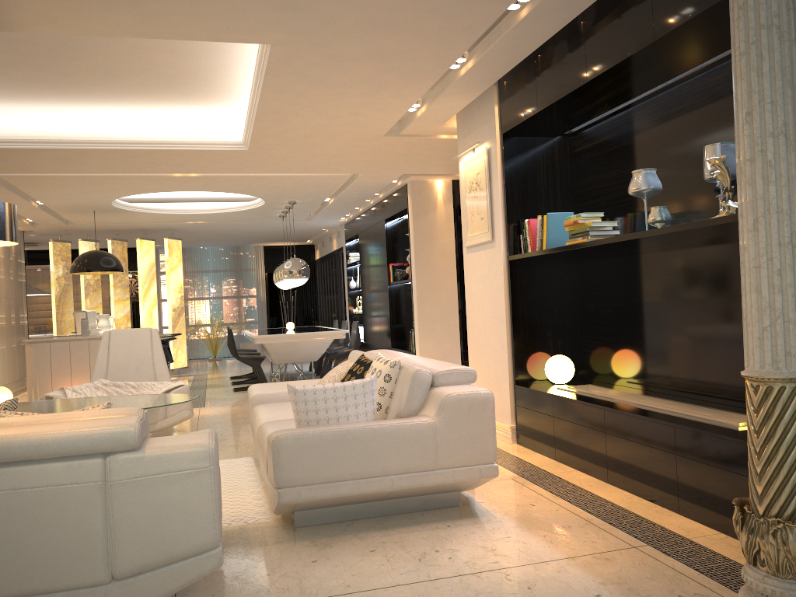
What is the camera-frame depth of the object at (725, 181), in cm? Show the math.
Edge pixels: (718, 156), (727, 215)
Real size parallel to the image plane ≈ 26.9 cm
Size in pixels = √((727 - 718)² + (215 - 156)²) = 60 px
Focal length ≈ 690 px
Depth = focal length × real size / size in pixels = 690 × 26.9 / 60 = 309.4 cm
